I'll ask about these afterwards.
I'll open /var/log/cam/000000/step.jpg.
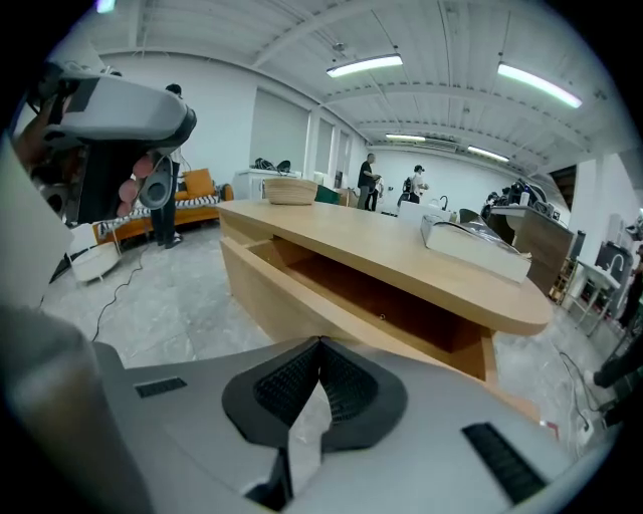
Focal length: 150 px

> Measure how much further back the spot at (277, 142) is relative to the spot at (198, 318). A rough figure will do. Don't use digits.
two hundred four centimetres
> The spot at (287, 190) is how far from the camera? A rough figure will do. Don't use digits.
forty-eight centimetres
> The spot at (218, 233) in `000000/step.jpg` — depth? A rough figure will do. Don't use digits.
one hundred fifty-three centimetres
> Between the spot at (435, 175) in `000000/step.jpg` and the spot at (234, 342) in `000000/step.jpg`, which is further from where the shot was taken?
the spot at (435, 175) in `000000/step.jpg`
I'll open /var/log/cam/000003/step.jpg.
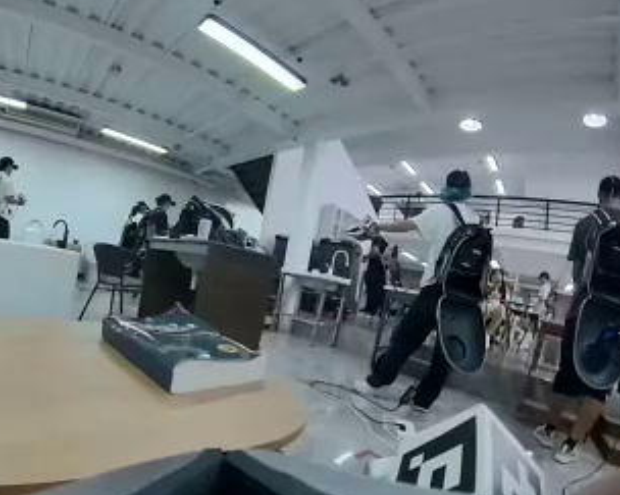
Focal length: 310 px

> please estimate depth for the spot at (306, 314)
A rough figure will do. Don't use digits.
three hundred ninety-nine centimetres
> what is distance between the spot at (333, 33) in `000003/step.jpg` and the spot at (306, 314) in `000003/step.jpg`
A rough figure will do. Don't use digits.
three hundred thirteen centimetres
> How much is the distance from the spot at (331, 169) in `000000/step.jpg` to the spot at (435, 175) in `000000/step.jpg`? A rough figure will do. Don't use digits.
three hundred fifty-one centimetres
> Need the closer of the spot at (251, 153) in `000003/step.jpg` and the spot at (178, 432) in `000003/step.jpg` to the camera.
the spot at (178, 432) in `000003/step.jpg`
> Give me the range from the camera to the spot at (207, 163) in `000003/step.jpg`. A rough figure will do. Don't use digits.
four hundred ninety-one centimetres
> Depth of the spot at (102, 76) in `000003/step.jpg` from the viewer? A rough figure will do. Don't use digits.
three hundred twenty-nine centimetres
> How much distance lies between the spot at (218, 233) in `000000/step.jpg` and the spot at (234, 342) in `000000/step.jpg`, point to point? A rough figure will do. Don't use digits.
one hundred fifty centimetres
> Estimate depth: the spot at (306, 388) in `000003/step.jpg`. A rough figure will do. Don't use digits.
one hundred eighty-seven centimetres
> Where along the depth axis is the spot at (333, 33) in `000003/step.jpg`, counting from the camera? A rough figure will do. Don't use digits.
two hundred seventy centimetres
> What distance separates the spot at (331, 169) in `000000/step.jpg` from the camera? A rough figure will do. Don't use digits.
four hundred four centimetres
